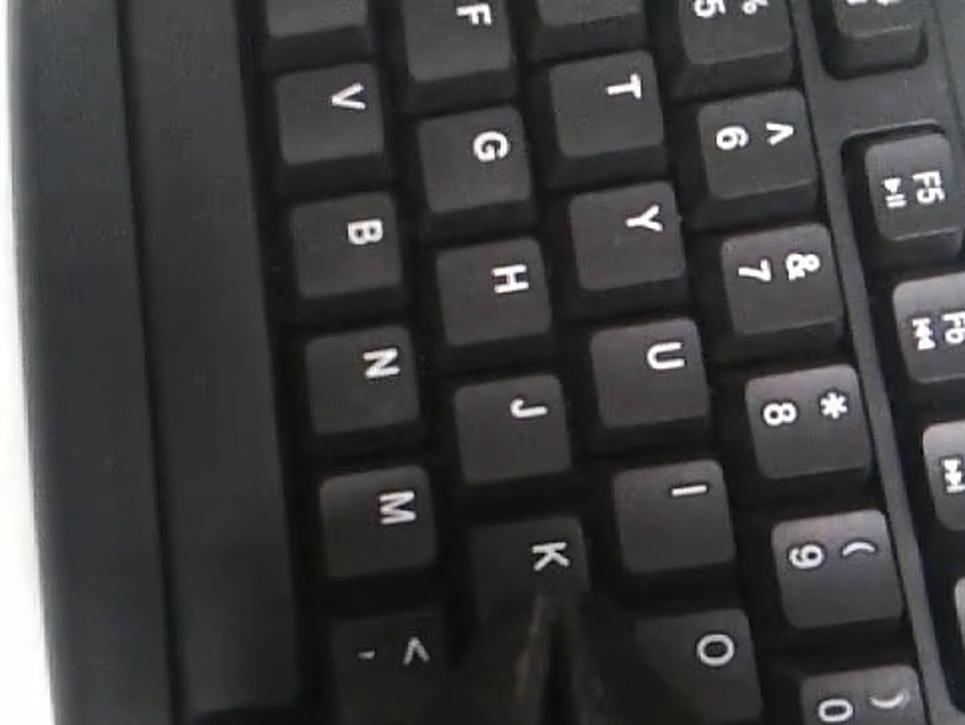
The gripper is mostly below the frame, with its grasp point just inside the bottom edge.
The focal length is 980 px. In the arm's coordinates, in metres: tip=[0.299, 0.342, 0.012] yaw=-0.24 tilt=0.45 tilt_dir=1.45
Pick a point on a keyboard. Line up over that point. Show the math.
Keyboard: pixel (507, 281)
Spot straight below the gripper: (557, 706)
Error right in the picture ≈ -0.008 m
Error up in the picture ≈ 0.057 m
Picture right, in the arm's axes = (cos(yaw), sin(yaw)) = (cos(-0.24), sin(-0.24)) = (0.971, -0.238)
Picture up, in the arm's axes = (-sin(yaw), cos(yaw)) = (0.238, 0.971)
Move = error right × picture right + error up × picture up = -0.008 × (0.971, -0.238) + 0.057 × (0.238, 0.971) = (0.006, 0.057) m
Target = tip + move = (0.299, 0.342) + (0.006, 0.057) = (0.305, 0.399) m
Distance to move = √(0.006² + 0.057²) = 0.057 m
Lined up to begin with (within 0.02 m)? 0.057 ≥ 0.02, so no
